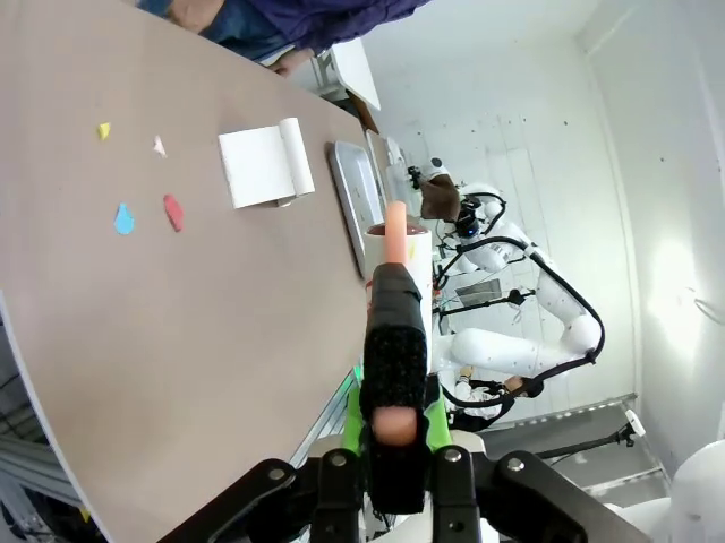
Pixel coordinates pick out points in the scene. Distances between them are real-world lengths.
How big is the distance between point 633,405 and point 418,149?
11.600 ft

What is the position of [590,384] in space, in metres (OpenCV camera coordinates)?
(2.332, 0.964, 3.855)

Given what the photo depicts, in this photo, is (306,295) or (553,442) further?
(553,442)

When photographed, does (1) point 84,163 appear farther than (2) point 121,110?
No

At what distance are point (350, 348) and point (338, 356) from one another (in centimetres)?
7.4

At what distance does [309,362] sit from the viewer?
0.630 m

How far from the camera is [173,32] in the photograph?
1.350 ft

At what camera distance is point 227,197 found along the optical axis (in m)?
0.494

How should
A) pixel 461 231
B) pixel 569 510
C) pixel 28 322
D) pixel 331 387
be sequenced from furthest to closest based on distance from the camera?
1. pixel 461 231
2. pixel 331 387
3. pixel 28 322
4. pixel 569 510

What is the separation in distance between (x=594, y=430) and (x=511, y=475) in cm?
440.2

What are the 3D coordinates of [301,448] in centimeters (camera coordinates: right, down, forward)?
(-9.7, 21.8, 54.2)

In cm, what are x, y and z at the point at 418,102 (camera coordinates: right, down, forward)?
(46.9, -189.0, 373.2)

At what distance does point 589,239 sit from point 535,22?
2113 millimetres

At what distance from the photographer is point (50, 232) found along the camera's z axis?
244mm

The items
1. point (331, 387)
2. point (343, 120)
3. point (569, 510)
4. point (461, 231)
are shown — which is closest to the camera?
point (569, 510)

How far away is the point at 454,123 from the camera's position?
369.9cm

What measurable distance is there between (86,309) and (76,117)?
0.172 metres

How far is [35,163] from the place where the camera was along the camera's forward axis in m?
0.230

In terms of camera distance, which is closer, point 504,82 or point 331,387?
point 331,387

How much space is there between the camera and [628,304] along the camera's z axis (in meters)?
3.548

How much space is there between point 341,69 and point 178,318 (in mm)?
1144

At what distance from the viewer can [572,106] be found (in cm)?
333.0

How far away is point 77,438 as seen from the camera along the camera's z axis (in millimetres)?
234
